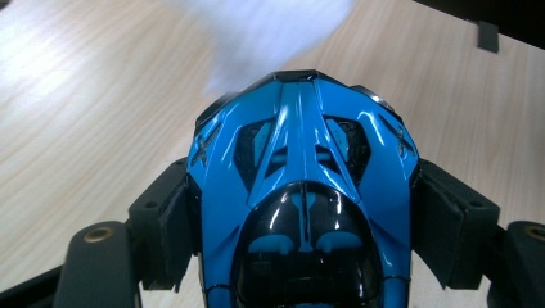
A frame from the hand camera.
pixel of the blue toy car: x=302, y=193
distance from camera to pixel x=435, y=118: 23.4 centimeters
pixel x=391, y=99 camera depth: 23.9 centimeters
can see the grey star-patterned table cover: no
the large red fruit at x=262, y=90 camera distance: not in this picture
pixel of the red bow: not in view
